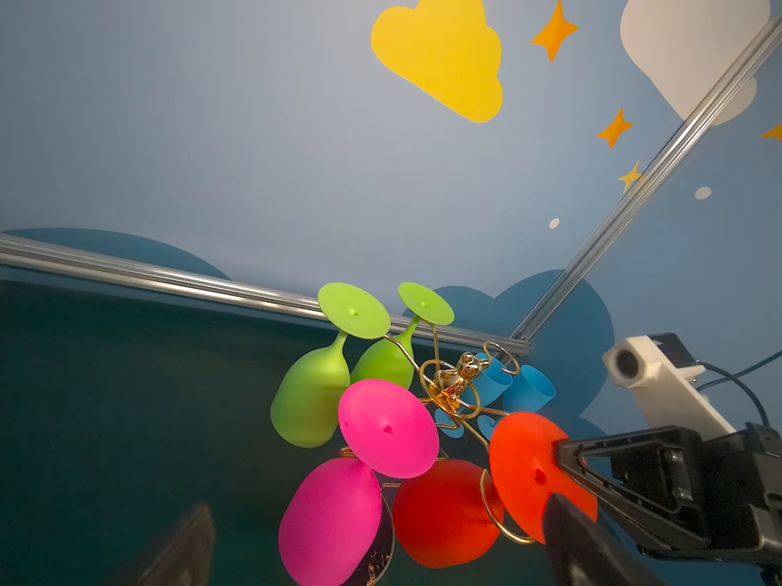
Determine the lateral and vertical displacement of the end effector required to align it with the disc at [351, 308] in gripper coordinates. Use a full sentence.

The sideways and vertical offset from the gripper's axis to the disc at [351, 308] is 0.8 in to the left and 1.5 in down.

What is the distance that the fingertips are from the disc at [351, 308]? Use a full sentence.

The separation between the fingertips and the disc at [351, 308] measures 9.0 in.

